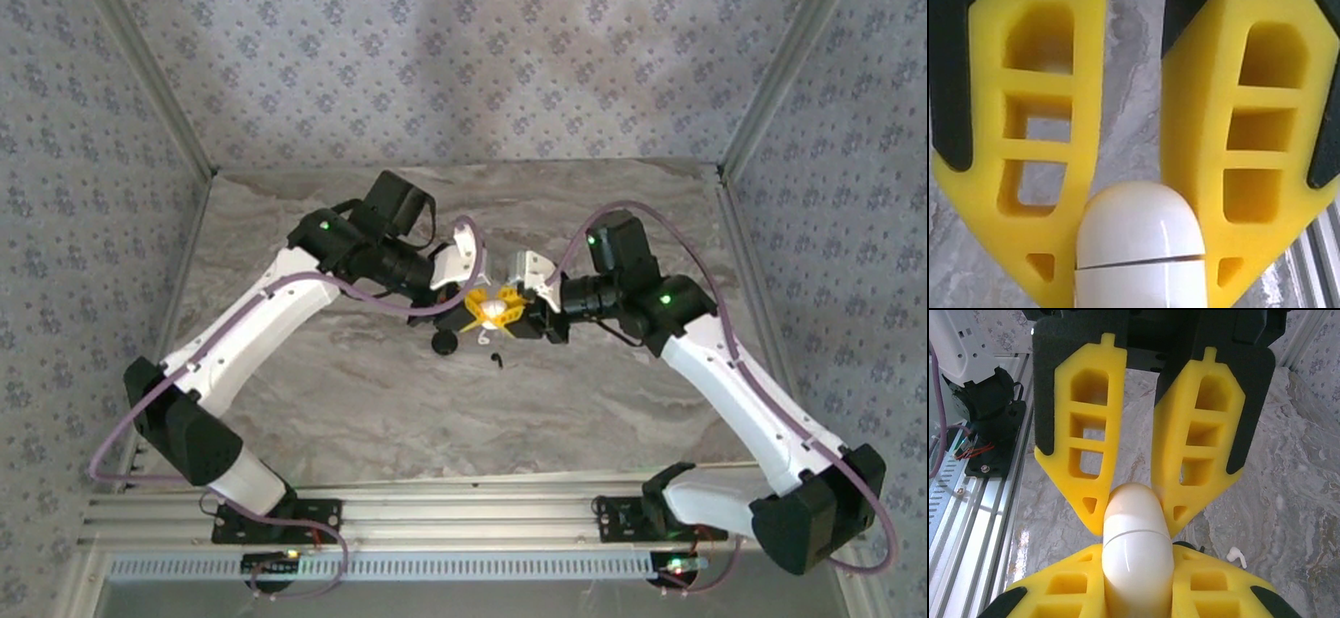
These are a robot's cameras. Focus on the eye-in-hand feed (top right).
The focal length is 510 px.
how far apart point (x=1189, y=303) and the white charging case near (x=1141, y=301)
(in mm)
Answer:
The distance is about 8 mm.
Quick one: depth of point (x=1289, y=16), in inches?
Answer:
Approximately 3.1 in.
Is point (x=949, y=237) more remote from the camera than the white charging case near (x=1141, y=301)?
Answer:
yes
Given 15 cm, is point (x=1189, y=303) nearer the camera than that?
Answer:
yes
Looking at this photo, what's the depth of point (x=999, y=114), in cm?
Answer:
7.8 cm or so.
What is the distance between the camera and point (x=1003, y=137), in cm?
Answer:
That's 7.9 cm.
